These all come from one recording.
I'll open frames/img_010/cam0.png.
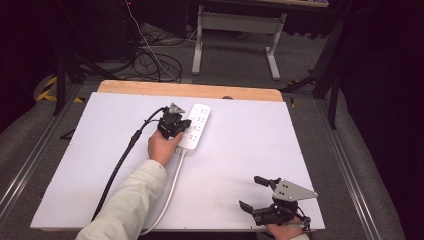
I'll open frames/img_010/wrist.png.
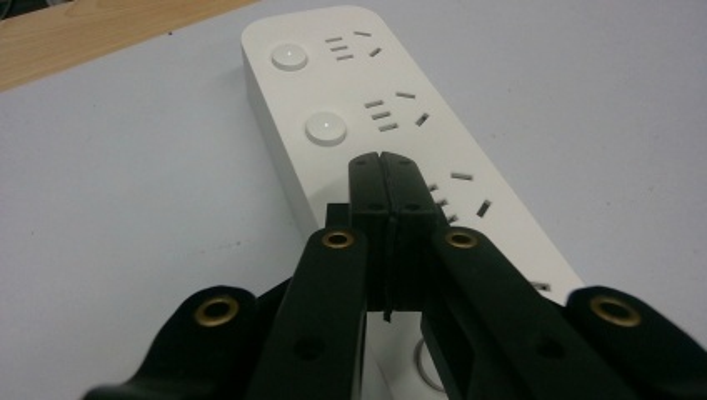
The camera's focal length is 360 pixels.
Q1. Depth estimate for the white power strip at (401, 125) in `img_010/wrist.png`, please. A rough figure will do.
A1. About 14 cm.

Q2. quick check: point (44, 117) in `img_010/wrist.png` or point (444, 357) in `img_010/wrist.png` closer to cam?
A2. Point (444, 357) in `img_010/wrist.png`.

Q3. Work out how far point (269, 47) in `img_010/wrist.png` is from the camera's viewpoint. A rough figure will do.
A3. About 16 cm.

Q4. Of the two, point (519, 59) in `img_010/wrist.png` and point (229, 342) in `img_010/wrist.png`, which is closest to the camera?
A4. Point (229, 342) in `img_010/wrist.png`.

